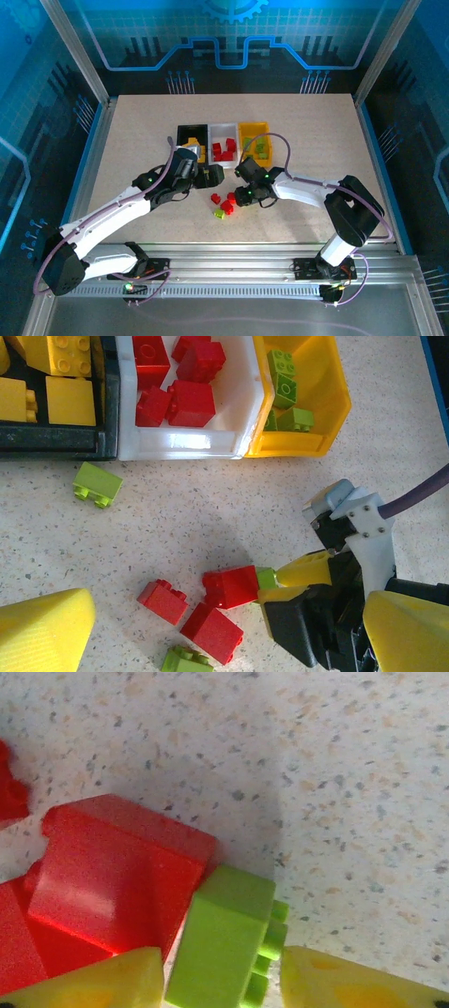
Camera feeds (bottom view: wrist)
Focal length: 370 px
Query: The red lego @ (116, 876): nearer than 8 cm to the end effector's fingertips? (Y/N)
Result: Y
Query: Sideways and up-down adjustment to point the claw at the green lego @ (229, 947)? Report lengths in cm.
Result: right by 0.2 cm and up by 0.7 cm
